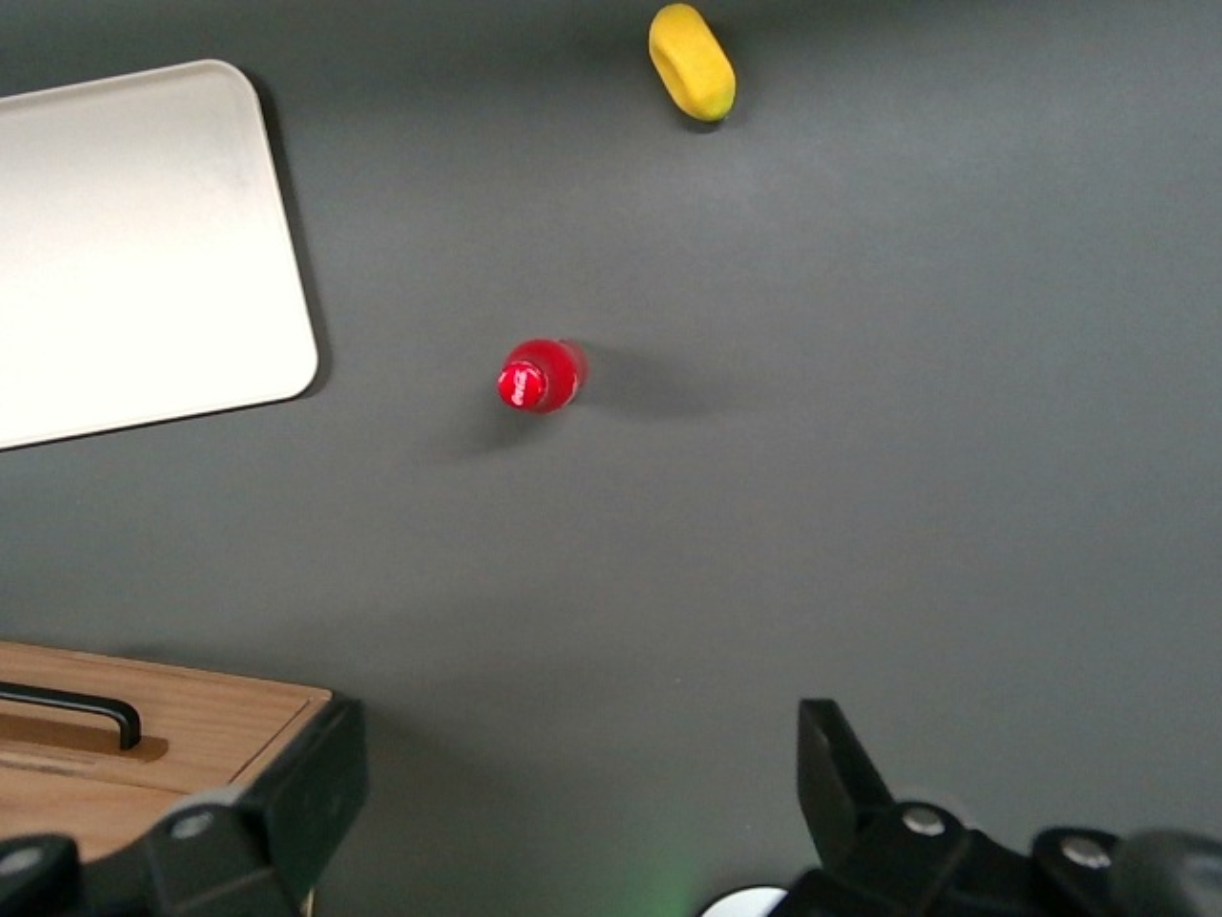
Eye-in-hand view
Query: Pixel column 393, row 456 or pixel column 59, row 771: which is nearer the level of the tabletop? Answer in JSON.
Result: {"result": "pixel column 393, row 456"}
